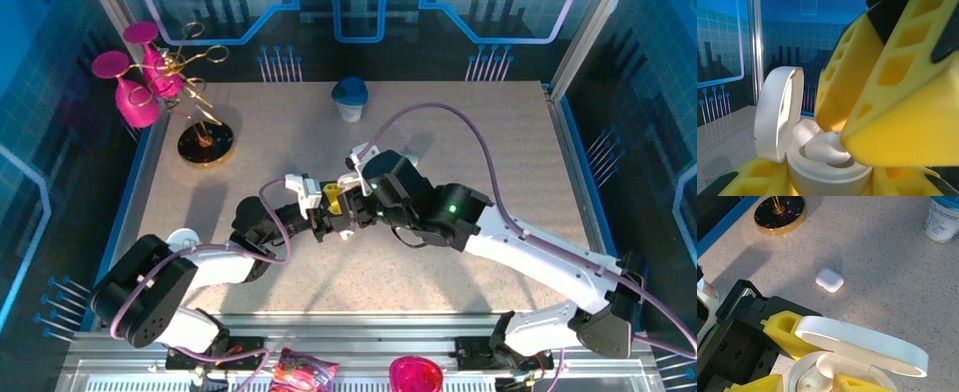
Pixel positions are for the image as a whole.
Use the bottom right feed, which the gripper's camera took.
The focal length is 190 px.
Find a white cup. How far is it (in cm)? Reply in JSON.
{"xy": [943, 215], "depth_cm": 35.6}
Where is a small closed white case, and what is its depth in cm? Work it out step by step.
Position in the image: (829, 278)
Edge pixels: (818, 272), (840, 286)
Size in the image = √((840 - 818)² + (286 - 272)²) = 26 px
Actual size ≈ 5.8 cm
Distance from the camera = focal length · actual size / size in the image = 190 · 5.8 / 26 = 42.4 cm
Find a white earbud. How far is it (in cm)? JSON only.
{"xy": [811, 384], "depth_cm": 9.8}
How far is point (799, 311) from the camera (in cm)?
12.2
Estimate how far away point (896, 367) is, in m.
0.09
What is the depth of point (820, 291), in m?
0.42
